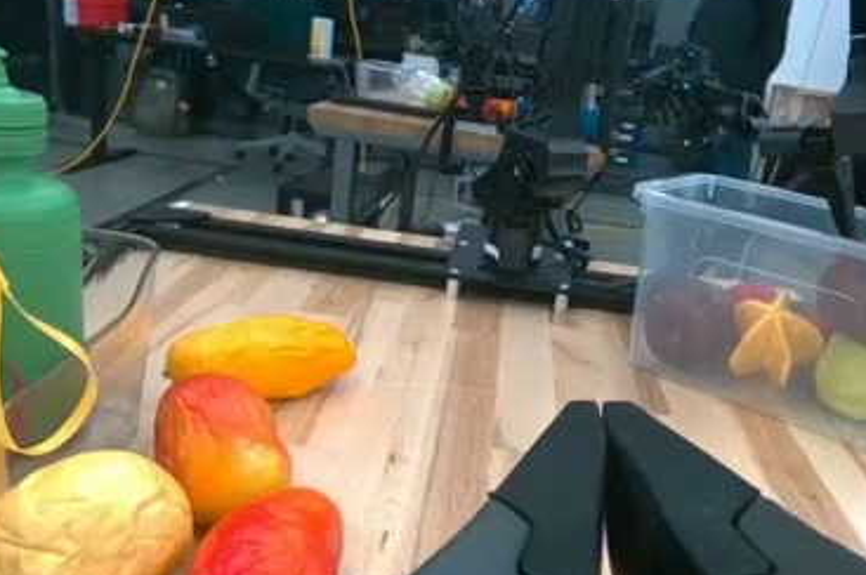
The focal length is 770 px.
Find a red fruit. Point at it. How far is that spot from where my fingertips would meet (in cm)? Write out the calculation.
Where the fingertips would meet: pixel (609, 436), depth ≈ 11.0 cm
Red fruit: pixel (267, 552), depth ≈ 28.6 cm
Ahead = object depth - fingertip depth = 28.6 - 11.0 = 17.6 cm
Right of the fingertips ≈ -11.2 cm
Down from the fingertips ≈ 7.5 cm
Distance = √(ahead² + right² + down²) = √(17.6² + (-11.2)² + 7.5²) = 22.2 cm
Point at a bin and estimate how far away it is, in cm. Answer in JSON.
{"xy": [786, 314], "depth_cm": 56.3}
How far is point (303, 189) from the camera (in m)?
3.219
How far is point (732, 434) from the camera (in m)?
0.555
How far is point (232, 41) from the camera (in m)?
4.208
